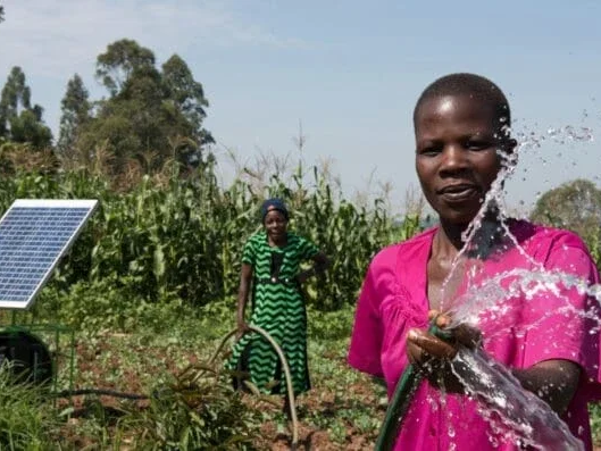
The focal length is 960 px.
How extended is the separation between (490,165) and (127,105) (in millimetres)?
33879

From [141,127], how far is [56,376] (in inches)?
1173

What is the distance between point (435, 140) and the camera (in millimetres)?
1785

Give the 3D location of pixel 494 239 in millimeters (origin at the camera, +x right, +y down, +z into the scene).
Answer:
(371, 26, 1818)

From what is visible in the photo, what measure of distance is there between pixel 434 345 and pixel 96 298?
9032 millimetres

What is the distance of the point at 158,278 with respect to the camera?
11.3 m

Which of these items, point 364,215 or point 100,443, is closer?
point 100,443

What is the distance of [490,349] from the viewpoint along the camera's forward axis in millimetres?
1720

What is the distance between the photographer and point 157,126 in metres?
34.3

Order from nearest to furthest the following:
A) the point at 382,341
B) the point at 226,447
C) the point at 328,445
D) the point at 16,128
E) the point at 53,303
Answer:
the point at 382,341 < the point at 226,447 < the point at 328,445 < the point at 53,303 < the point at 16,128

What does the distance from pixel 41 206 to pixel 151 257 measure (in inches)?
241

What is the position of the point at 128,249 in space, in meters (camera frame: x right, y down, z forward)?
(-2.05, 0.29, 11.49)

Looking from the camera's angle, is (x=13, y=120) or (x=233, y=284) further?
(x=13, y=120)

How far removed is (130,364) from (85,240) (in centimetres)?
459

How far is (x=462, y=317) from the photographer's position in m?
1.54

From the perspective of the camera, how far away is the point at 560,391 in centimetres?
164

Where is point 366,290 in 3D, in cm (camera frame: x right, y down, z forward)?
(14, 14, 205)

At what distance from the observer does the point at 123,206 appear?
11.7 m

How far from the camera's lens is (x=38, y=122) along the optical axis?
1442 inches

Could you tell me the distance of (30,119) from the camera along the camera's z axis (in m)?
35.4

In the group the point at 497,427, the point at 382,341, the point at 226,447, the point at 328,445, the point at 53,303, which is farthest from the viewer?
the point at 53,303

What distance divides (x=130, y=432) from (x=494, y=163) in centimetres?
260
